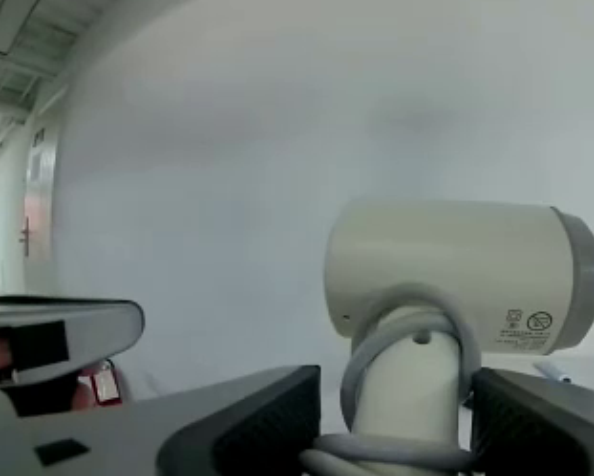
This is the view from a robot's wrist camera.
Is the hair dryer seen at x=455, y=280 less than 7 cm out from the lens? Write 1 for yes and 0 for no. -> 0
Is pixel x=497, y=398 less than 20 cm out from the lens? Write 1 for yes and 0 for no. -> 1
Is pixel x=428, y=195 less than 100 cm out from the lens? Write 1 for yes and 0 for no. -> 1
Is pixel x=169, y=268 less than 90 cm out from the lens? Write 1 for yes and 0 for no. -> 0
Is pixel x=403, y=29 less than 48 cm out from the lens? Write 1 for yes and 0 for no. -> 0
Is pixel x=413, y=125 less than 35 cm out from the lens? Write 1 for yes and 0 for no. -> 0
